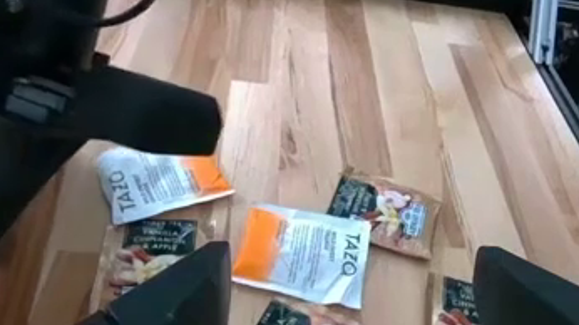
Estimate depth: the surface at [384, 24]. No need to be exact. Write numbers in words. five hundred eighty-eight millimetres
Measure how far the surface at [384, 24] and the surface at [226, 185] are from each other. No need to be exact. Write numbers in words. three hundred four millimetres
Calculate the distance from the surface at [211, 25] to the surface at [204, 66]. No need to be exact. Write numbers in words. seventy millimetres
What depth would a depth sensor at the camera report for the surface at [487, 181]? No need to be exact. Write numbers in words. four hundred twenty-four millimetres
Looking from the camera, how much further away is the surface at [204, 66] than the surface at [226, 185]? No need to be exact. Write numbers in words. one hundred seven millimetres
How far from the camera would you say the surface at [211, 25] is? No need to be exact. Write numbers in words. five hundred thirty-six millimetres
